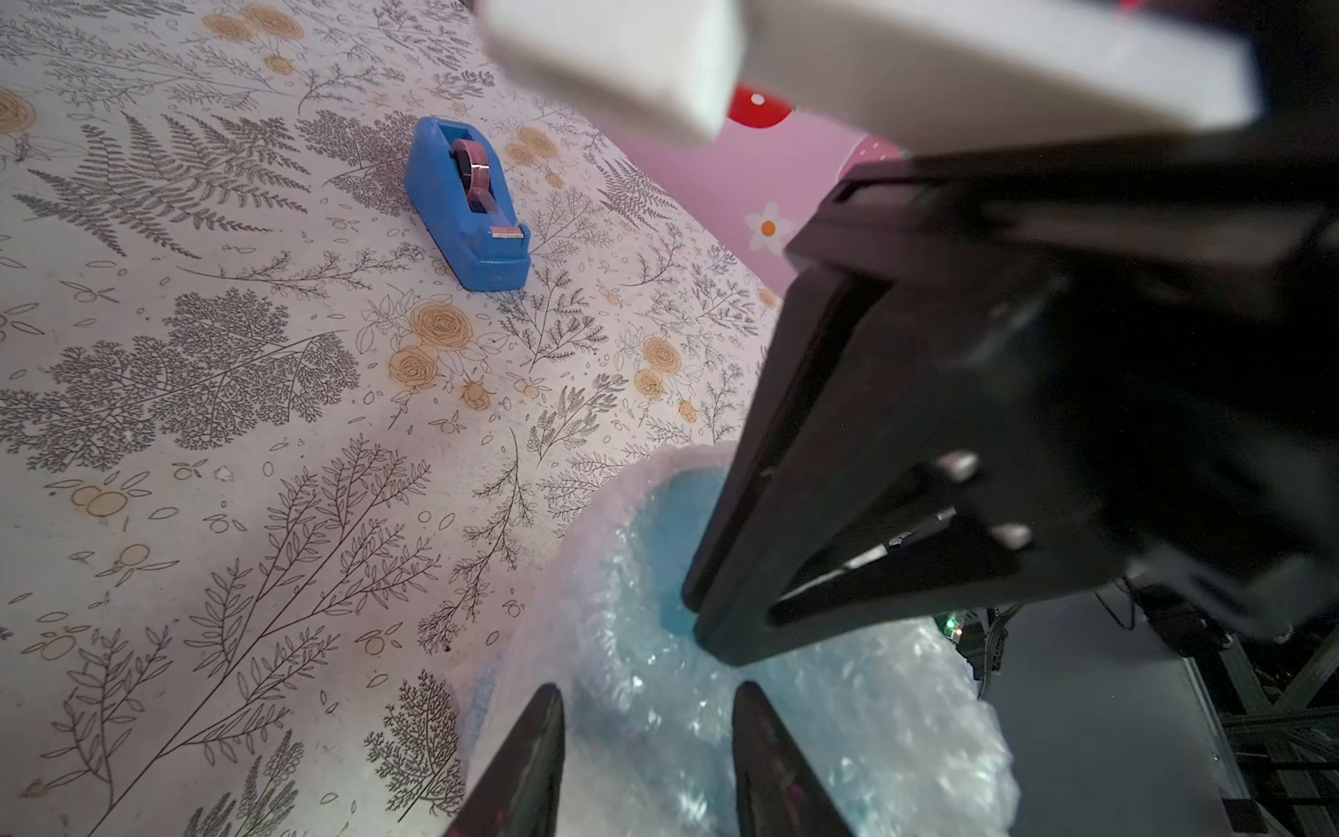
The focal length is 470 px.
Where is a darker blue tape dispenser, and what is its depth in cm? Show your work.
Position in the image: (464, 210)
Opposite edges: (424, 223), (508, 188)
Apparent span = √((508 - 424)² + (223 - 188)²) = 91 px
True span ≈ 6.4 cm
Distance from the camera = focal length × true span / apparent span = 470 × 6.4 / 91 = 33.1 cm
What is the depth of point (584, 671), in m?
0.098
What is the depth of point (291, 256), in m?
0.280
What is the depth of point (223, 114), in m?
0.306
